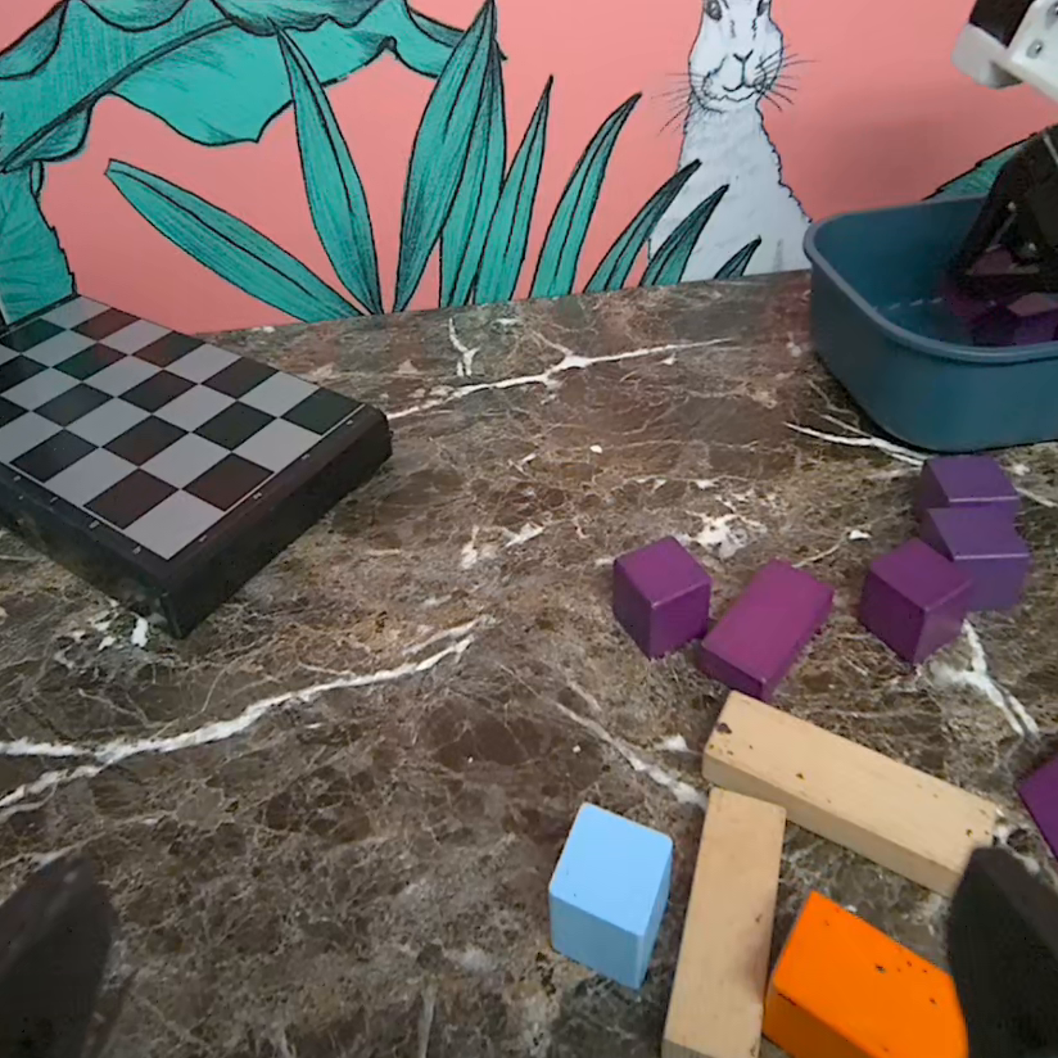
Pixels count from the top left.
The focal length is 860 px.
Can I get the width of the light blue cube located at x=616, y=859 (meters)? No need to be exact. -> The light blue cube located at x=616, y=859: about 0.03 m.
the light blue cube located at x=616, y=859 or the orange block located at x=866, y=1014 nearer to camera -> I'd say the orange block.
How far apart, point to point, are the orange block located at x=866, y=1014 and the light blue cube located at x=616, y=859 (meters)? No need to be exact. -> Roughly 0.07 m.
